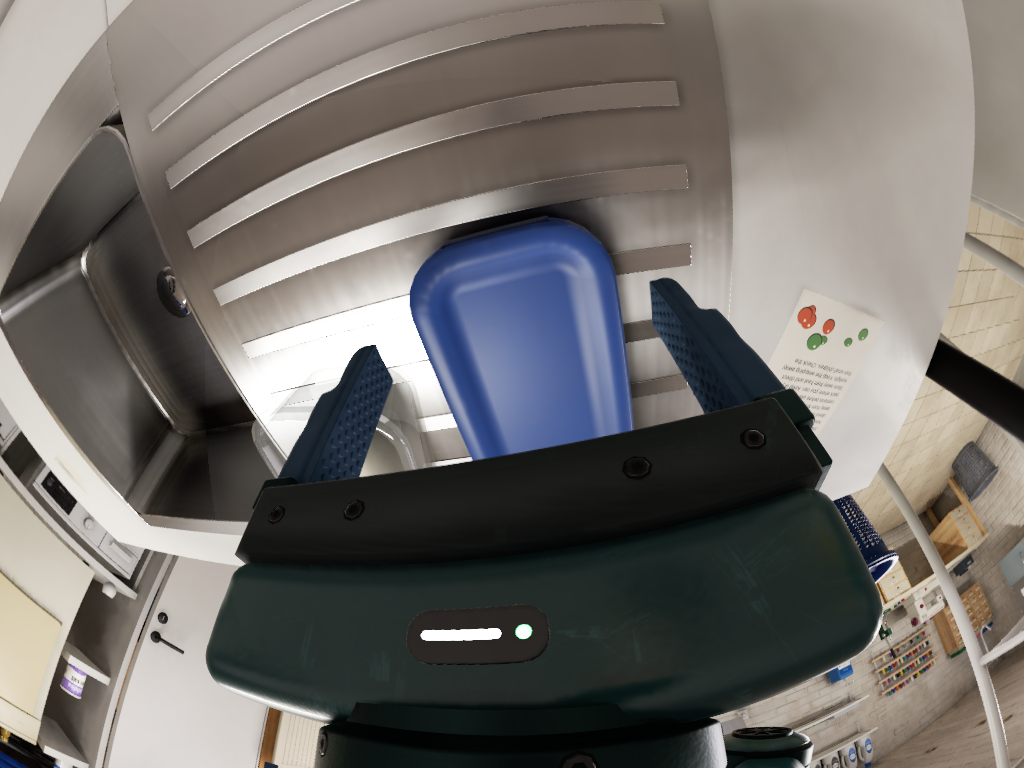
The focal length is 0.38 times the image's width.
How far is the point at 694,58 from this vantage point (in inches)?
4.60

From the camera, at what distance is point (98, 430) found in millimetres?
328

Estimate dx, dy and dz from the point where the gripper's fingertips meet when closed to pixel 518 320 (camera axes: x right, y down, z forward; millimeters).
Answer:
(3, -10, 33)

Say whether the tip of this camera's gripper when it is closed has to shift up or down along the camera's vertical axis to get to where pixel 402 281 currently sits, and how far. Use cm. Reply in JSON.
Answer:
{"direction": "up", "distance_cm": 3.1}

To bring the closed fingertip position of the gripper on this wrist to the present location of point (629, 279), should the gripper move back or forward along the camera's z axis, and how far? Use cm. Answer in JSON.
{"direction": "forward", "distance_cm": 3.3}

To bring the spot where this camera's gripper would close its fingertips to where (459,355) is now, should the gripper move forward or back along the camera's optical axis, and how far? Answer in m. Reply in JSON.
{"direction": "forward", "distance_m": 0.043}

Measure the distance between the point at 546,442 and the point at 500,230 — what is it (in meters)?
0.122

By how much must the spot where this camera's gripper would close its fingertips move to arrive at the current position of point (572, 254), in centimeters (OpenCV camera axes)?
(2.6, -3.6, 1.0)

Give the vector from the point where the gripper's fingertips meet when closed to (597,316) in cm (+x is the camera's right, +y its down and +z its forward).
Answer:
(4.0, -1.1, 2.6)

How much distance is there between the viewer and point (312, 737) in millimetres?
1329

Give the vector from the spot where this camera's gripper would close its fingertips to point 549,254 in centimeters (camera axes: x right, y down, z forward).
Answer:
(1.6, -3.6, 1.3)

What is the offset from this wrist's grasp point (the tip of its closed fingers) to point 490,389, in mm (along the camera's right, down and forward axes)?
(-12, 23, 55)

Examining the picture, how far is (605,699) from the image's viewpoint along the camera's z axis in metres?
0.033

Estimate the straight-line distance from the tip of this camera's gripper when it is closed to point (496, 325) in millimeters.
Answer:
36

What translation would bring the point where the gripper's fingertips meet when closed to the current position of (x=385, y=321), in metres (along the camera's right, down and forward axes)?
(-0.068, -0.013, 0.048)

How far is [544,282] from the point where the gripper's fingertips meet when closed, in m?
0.037

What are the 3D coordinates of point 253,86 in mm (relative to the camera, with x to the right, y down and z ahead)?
(-123, -142, 119)

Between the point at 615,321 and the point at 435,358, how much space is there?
0.293ft

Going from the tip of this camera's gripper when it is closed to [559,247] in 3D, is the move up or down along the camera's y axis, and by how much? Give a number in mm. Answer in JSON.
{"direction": "up", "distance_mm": 38}
